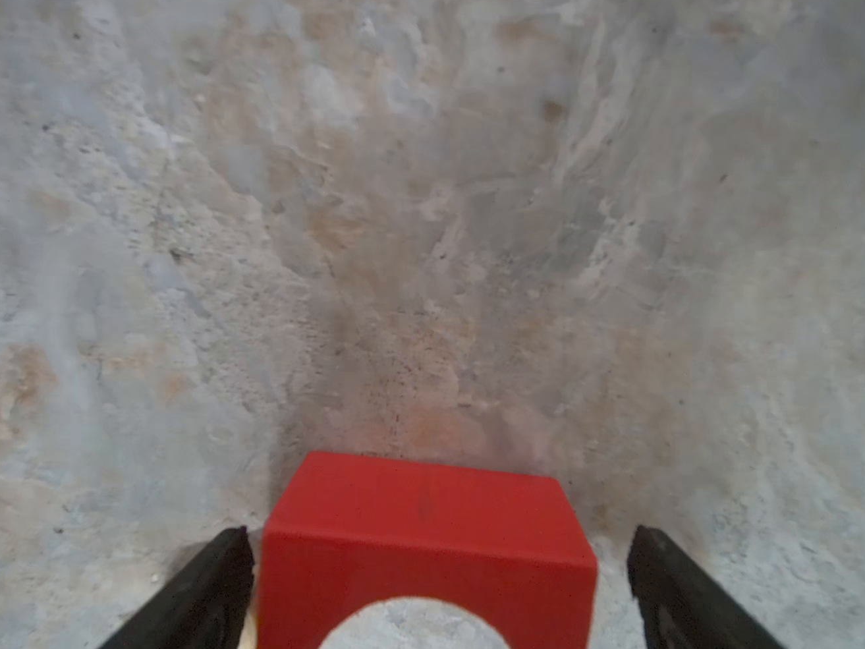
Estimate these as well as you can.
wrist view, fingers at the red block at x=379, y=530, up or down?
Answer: up
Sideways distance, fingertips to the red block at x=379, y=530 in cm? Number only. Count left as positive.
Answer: 1
